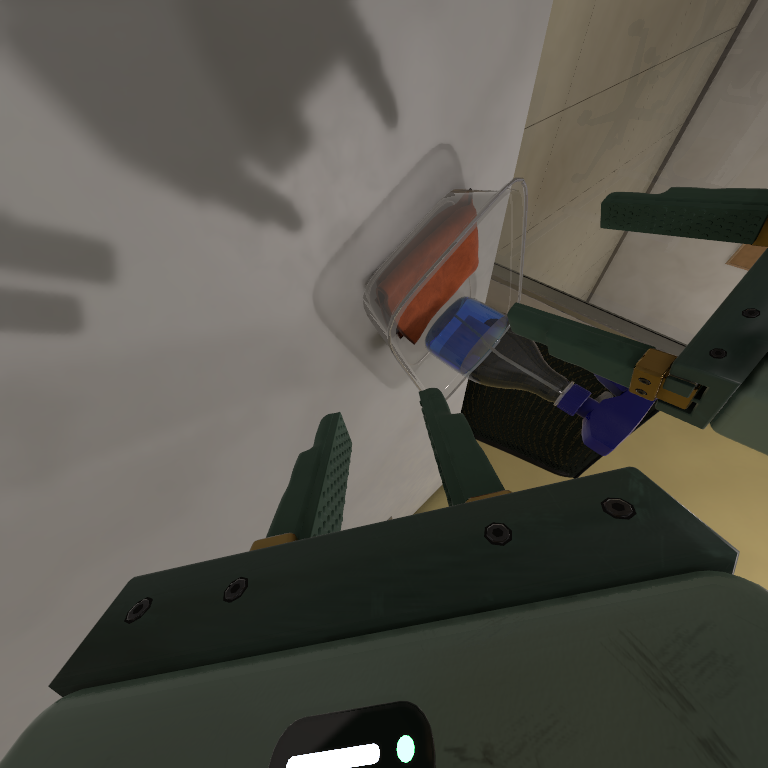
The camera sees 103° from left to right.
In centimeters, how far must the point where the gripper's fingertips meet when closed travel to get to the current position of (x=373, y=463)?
44.4

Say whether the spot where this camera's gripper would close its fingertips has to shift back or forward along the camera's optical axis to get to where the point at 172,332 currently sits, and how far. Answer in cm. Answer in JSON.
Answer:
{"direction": "forward", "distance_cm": 4.8}

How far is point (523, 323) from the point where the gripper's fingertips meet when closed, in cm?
10.4

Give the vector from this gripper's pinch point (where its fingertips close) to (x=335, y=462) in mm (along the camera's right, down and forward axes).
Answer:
(-19, 14, -33)

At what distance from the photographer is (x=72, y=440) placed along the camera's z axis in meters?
0.20

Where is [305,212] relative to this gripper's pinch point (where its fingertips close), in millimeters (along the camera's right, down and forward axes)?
(-56, -139, 62)

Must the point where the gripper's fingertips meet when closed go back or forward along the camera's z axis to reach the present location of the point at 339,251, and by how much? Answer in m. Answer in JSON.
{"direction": "forward", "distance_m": 0.100}

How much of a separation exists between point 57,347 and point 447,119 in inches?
12.43

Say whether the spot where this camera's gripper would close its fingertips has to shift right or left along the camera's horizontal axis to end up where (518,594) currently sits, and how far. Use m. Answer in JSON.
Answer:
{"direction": "right", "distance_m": 0.020}

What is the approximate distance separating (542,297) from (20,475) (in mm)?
1748

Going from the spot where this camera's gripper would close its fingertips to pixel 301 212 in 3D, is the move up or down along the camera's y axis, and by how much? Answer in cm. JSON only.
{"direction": "up", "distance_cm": 13.7}

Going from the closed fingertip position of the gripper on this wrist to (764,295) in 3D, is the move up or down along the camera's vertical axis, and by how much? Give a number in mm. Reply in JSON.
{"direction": "up", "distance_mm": 51}

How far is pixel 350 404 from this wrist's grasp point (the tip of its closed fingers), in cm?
25.2

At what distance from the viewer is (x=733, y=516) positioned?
105.4cm

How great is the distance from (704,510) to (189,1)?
65.28 inches

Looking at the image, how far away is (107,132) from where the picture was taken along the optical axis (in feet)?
0.44

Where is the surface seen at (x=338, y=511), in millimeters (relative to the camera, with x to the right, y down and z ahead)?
(-16, 45, 107)

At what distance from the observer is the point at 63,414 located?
0.18m

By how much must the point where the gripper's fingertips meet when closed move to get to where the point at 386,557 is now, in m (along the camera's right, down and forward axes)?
(0.000, 0.015, -0.096)

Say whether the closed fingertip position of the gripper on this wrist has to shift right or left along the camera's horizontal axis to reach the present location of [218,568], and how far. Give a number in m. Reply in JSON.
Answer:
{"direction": "left", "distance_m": 0.035}
